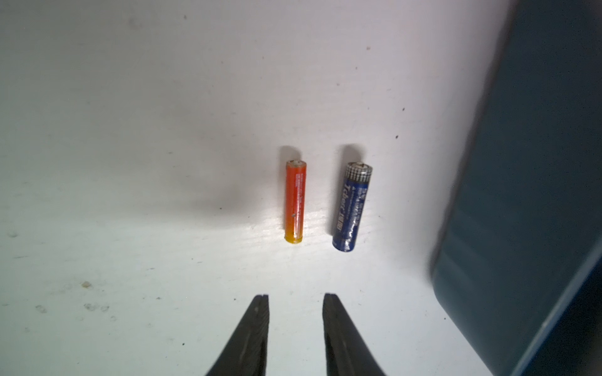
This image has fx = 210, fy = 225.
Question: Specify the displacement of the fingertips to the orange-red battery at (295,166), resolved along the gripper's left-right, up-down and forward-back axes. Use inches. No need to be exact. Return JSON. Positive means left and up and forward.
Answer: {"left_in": 0, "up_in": 2, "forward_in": 1}

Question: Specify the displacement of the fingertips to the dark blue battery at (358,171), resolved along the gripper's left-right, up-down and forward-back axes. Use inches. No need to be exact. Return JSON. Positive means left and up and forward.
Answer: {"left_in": -1, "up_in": 2, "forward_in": 1}

